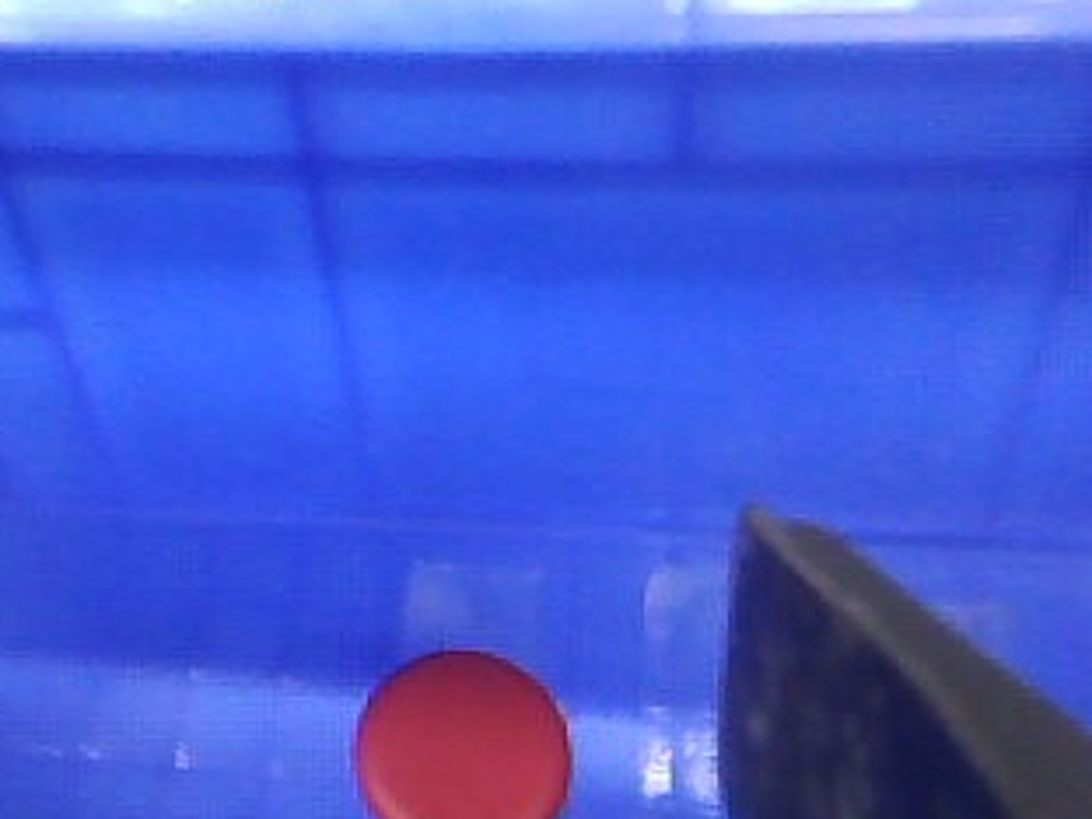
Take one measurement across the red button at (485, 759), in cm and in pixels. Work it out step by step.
Real size ≈ 3.7 cm
Edges: (355, 759), (568, 759)
Size in the image = 568 - 355 = 213 px
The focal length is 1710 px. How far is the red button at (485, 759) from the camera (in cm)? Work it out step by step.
Distance = focal length × real size / size in the image = 1710 × 3.7 / 213 = 29.7 cm
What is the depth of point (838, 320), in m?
0.33
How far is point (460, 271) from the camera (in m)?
0.34
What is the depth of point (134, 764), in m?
0.38
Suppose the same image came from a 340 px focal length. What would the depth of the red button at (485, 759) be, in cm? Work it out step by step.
Distance = focal length × real size / size in the image = 340 × 3.7 / 213 = 5.9 cm
